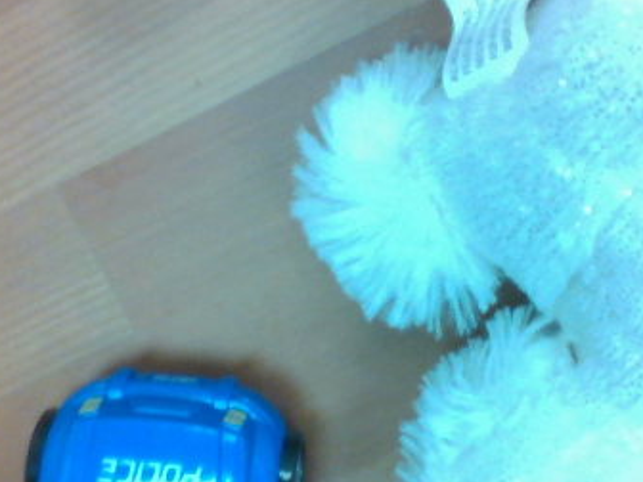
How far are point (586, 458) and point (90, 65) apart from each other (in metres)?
0.159

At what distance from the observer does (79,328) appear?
0.306 m

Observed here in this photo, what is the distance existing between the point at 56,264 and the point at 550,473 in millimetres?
142

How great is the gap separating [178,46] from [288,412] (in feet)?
0.322

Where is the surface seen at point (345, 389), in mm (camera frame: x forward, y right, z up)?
(299, 6, -38)

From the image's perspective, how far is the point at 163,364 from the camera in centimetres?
30.5

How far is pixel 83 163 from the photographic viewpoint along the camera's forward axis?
303 mm

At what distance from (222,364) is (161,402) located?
0.100 feet

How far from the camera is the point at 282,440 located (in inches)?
11.11

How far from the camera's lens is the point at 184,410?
0.274 m

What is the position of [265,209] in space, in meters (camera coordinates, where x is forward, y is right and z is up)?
(0.299, -0.014, 0.008)

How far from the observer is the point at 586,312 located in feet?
0.774

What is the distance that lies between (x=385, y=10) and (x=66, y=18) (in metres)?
0.081

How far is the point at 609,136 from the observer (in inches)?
8.88

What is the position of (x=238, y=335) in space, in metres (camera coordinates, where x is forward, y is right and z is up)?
(0.302, -0.022, -0.025)

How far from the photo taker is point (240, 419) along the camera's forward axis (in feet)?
0.900

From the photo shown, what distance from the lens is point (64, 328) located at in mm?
306

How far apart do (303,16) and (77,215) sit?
78 mm
